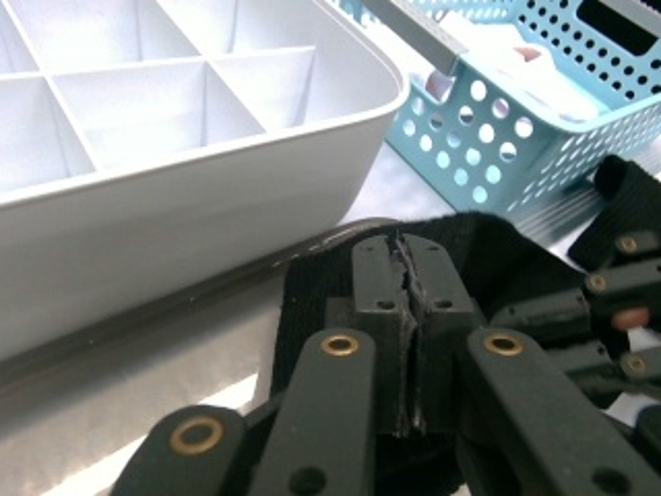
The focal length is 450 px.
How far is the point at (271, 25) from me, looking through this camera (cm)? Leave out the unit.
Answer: 24.9
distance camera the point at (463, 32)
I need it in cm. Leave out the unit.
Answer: 38.7
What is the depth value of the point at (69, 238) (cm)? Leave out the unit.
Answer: 12.1
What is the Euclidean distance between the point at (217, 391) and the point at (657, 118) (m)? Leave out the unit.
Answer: 0.348
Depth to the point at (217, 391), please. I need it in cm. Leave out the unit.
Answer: 16.4
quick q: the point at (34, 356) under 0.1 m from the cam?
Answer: nope
